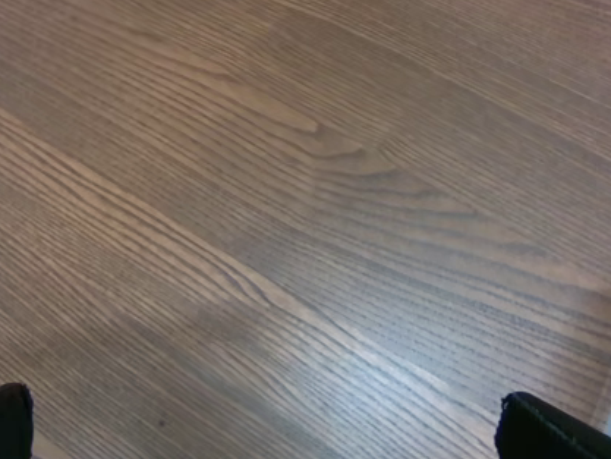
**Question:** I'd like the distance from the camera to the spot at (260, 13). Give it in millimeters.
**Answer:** About 393 mm

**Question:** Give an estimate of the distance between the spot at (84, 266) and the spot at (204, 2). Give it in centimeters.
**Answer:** About 23.7 cm

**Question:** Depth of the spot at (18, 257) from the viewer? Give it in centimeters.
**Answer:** About 31.4 cm

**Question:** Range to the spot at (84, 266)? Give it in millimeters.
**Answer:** About 316 mm

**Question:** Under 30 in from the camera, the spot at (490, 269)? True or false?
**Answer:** True

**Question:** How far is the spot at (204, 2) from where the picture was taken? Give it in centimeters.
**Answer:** About 39.2 cm

